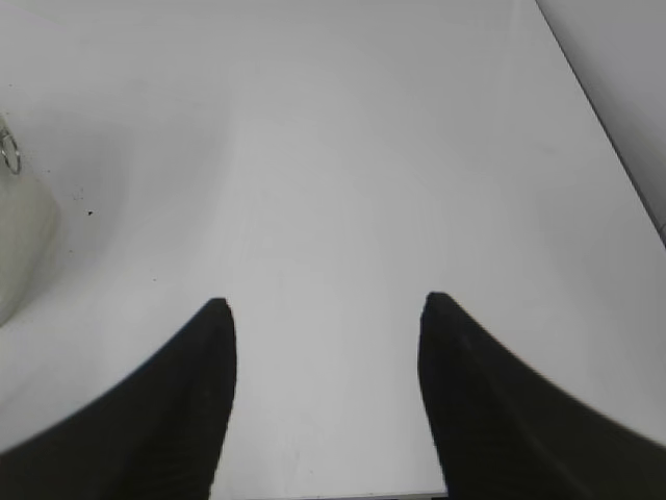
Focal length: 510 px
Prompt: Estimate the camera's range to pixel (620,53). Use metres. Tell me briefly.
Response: The distance from the camera to pixel (620,53) is 0.520 m.

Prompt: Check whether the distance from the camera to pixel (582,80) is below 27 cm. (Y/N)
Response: N

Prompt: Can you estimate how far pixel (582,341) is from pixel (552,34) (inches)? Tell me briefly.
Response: From pixel (552,34) to pixel (582,341) it is 14.5 in.

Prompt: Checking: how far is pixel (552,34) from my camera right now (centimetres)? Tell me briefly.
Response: Pixel (552,34) has a depth from the camera of 57.1 cm.

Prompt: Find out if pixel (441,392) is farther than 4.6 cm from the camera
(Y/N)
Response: Y

